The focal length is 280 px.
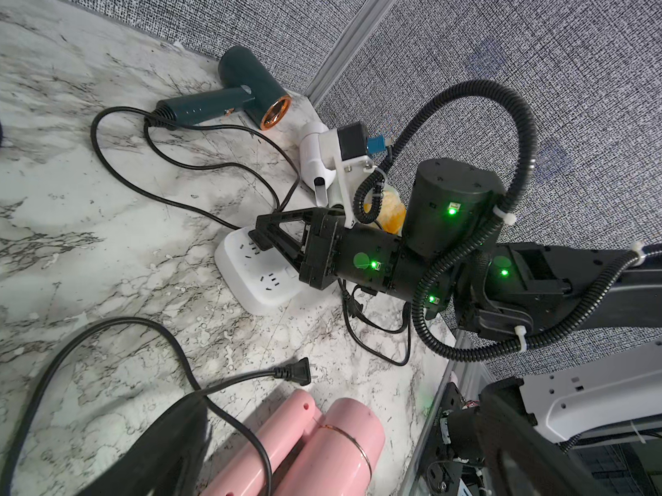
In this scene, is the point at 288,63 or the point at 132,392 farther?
the point at 288,63

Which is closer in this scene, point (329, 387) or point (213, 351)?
point (213, 351)

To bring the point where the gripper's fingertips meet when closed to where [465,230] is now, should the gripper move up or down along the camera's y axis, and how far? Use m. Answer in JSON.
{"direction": "up", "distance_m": 0.064}

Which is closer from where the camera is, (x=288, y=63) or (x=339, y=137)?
(x=339, y=137)

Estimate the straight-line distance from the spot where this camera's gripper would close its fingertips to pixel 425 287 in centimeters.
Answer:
13.5

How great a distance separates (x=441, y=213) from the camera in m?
0.19

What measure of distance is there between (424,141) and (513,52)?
0.22m

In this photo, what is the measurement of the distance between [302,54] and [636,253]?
71.8cm

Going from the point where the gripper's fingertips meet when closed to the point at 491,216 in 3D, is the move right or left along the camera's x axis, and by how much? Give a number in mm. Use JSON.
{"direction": "right", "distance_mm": 110}

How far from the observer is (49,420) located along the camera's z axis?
0.593 feet

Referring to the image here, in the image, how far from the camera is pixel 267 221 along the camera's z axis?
294mm

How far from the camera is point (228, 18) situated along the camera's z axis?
52.3cm

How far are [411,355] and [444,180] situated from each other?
1.234 ft

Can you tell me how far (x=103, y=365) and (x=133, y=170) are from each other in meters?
0.19

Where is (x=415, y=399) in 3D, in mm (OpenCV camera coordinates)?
(136, 228, 436)

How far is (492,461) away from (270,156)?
487 millimetres

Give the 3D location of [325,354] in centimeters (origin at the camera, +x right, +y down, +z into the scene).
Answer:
(-0.6, 13.1, 35.9)

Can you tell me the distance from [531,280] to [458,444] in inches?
12.52

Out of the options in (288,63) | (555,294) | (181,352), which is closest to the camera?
(555,294)

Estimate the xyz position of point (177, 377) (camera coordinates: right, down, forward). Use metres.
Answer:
(-0.130, 0.104, 0.238)

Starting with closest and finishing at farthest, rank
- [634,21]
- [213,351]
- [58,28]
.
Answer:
[213,351]
[58,28]
[634,21]

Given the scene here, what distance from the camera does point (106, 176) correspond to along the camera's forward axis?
0.927 ft

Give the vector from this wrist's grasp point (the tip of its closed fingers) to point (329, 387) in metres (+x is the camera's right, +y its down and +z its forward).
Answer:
(-0.003, 0.108, 0.242)

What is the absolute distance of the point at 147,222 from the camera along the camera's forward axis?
28.7cm

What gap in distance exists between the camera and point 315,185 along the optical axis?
19.44 inches

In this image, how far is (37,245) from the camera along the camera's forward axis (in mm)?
220

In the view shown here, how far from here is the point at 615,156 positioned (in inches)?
19.76
